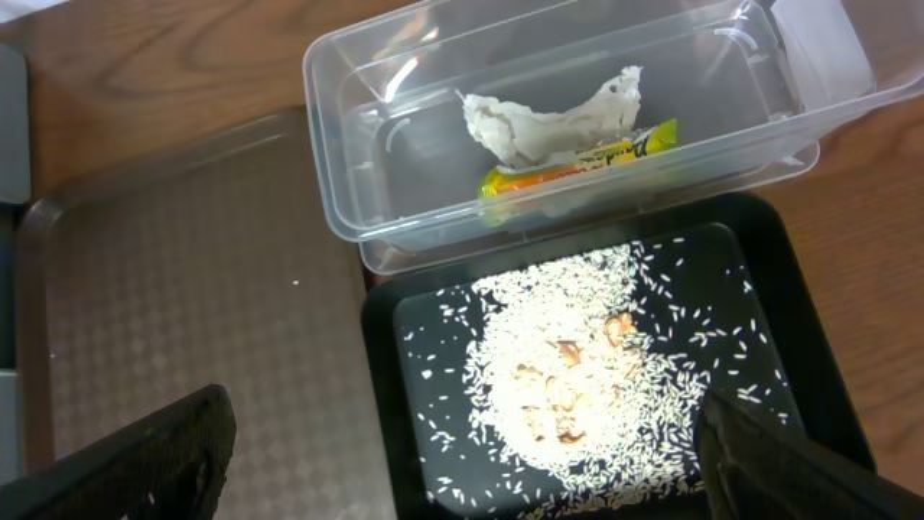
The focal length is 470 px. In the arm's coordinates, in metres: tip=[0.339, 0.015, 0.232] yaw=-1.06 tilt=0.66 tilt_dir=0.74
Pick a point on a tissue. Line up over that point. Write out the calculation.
Tissue: at (549, 117)
Spot straight below the gripper: (517, 379)
Error right in the image ≈ 0.027 m
Error up in the image ≈ 0.182 m
Image right, in the arm's axes = (cos(yaw), sin(yaw)) = (cos(-1.06), sin(-1.06)) = (0.489, -0.872)
Image up, in the arm's axes = (-sin(yaw), cos(yaw)) = (0.872, 0.489)
Move = error right × image right + error up × image up = 0.027 × (0.489, -0.872) + 0.182 × (0.872, 0.489) = (0.172, 0.065) m
Target = tip + move = (0.339, 0.015) + (0.172, 0.065) = (0.511, 0.080) m
Length of the move = √(0.172² + 0.065²) = 0.184 m
Lined up before the move (within 0.02 m)? 0.184 ≥ 0.02, so no
